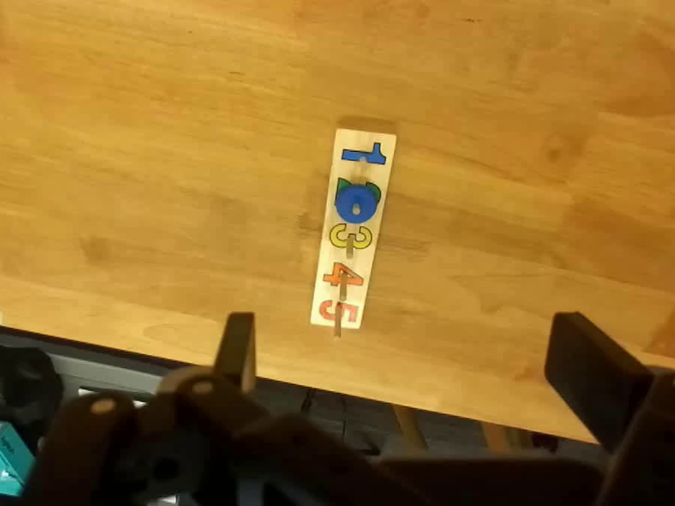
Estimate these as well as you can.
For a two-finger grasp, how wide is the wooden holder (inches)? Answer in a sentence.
Width-wise, the wooden holder comes in at 2.1 inches.
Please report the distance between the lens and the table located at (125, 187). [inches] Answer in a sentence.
The depth of the table is 21.0 inches.
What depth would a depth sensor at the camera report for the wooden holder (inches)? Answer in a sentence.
Measured from the camera, the wooden holder is 21.7 inches away.
